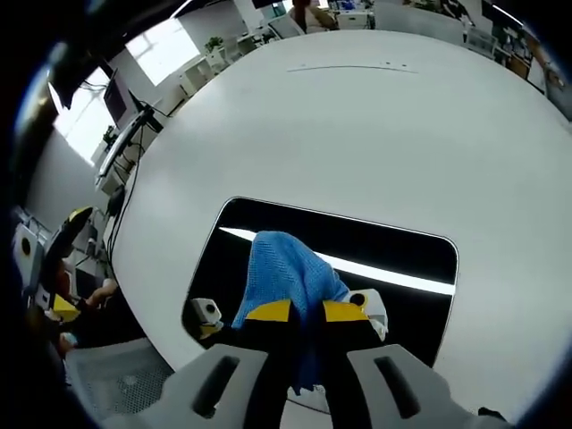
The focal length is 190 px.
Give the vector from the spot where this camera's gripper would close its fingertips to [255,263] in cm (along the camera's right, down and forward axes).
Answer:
(-4.0, -2.3, 0.2)

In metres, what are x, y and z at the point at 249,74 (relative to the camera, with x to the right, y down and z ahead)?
(-0.136, -0.421, 0.424)

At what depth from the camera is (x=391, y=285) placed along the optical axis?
0.12 meters

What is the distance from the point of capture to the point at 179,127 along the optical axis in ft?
1.33

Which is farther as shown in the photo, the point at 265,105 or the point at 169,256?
the point at 265,105

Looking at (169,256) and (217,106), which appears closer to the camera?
(169,256)

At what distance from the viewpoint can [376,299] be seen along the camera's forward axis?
0.12m

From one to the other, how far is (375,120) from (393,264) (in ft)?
0.59

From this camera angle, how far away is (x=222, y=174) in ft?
0.76

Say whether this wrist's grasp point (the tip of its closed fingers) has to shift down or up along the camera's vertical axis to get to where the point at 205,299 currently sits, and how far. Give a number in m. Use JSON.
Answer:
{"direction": "down", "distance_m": 0.026}

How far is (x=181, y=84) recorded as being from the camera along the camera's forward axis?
3110 mm

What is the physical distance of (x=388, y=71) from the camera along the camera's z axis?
10.21 inches

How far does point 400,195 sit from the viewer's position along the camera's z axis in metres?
0.15

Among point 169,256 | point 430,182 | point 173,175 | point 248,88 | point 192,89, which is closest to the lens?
point 430,182

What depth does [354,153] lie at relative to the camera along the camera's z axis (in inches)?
7.35

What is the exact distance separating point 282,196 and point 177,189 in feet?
0.63

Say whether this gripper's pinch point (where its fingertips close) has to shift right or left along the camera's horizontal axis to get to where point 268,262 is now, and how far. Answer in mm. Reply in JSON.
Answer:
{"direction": "left", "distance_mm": 30}

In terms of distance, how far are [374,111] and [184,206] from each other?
29.4cm

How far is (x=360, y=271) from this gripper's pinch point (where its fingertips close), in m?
0.04

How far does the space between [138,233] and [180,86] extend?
505.5 centimetres

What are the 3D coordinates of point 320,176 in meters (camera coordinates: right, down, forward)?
(0.025, -0.041, 0.185)

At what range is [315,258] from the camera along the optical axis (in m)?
0.12

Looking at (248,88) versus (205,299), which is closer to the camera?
(205,299)

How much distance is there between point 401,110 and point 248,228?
249 millimetres

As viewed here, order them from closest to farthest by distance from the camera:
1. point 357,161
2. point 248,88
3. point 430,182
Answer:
point 430,182 → point 357,161 → point 248,88

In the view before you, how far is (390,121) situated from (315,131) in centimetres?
9.9

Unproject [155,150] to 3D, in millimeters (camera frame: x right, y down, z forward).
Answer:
(-402, -192, 405)
